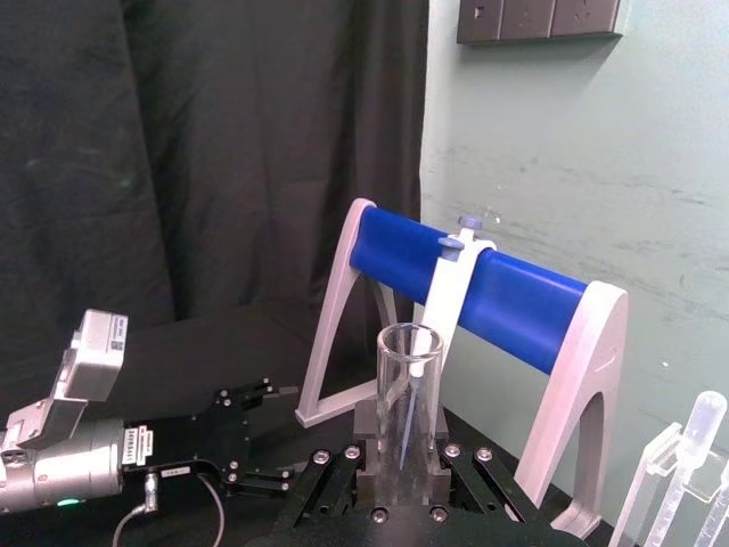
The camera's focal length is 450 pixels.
What's the depth to the tube near (x=403, y=388)? In millimeters, please.
128mm
How far from the camera would you say the spot at (x=292, y=298) is? In millimeters, please.
872mm
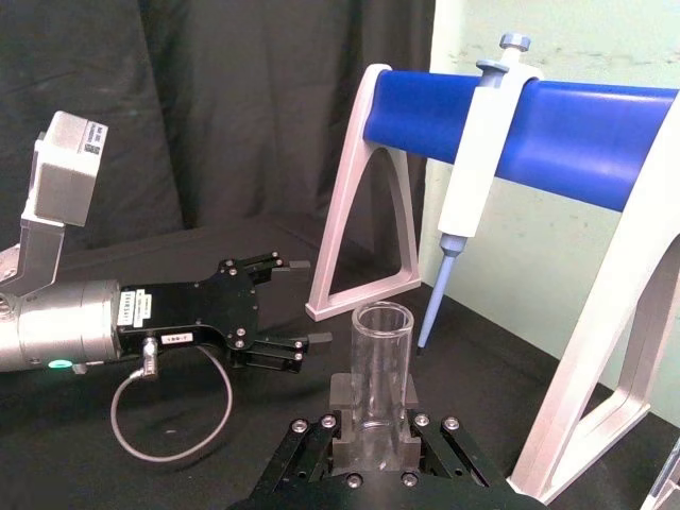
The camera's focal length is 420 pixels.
What's the depth to the spot at (x=426, y=220)? In millimeters, please.
959mm
How far from the camera would you say the spot at (x=505, y=116) is? In millimeters, please.
275mm
